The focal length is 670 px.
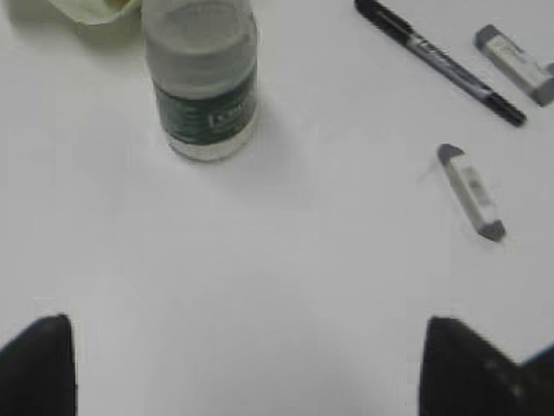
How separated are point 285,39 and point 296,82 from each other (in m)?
0.036

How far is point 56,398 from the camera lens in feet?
0.351

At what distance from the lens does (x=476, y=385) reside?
9.8 cm

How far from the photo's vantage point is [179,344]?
1.200 ft

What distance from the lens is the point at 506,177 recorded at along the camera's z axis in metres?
0.417

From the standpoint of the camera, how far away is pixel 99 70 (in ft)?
1.432

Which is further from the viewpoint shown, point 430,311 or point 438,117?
point 438,117

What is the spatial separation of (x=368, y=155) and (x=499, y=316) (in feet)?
0.389

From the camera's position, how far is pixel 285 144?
0.420 metres

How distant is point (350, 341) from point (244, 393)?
0.210 feet

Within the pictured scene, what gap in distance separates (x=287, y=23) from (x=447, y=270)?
0.643 feet

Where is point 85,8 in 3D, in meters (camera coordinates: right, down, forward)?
(-0.128, -0.134, 0.441)

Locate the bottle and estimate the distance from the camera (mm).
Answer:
(200, 45), 312 mm

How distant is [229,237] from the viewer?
0.392 meters

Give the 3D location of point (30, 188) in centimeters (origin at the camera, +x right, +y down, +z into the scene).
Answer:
(-14.9, -1.2, 39.9)

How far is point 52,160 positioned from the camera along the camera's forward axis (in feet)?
1.337

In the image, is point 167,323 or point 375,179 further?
point 375,179

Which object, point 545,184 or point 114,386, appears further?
point 545,184
